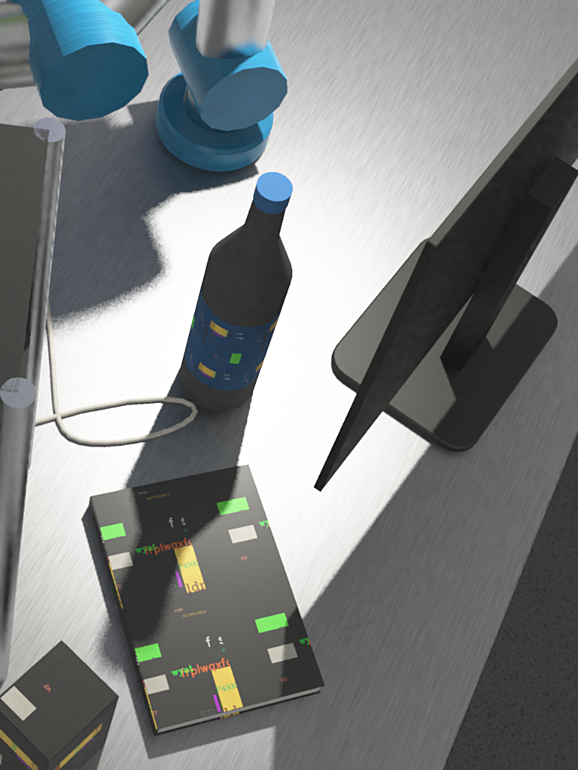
At what distance from the camera does the book seen at column 203, row 598 appear?
=> 131cm.
At what distance from the camera does the spot at column 373, row 310 appear?
=> 151cm.
At what distance from the camera does the monitor seen at column 444, row 283 appear?
=> 114cm.
At what distance from the camera does the bottle seen at column 239, row 303 appear?
=> 127cm.
